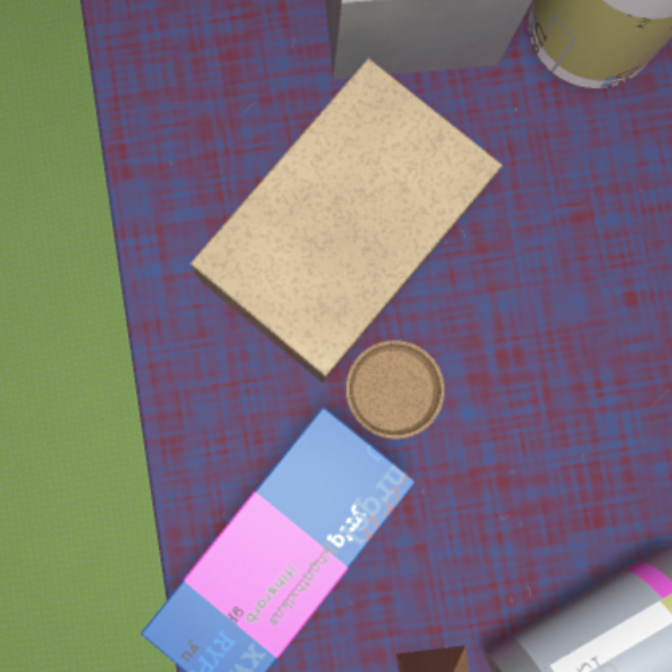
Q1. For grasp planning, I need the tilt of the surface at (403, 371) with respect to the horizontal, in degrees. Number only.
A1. 0

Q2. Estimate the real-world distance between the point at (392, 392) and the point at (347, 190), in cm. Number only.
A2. 11

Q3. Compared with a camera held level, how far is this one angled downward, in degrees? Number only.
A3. 81

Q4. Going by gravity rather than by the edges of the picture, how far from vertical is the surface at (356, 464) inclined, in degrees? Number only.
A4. 90

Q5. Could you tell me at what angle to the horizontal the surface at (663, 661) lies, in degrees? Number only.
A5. 9

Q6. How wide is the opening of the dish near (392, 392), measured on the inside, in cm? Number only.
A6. 5

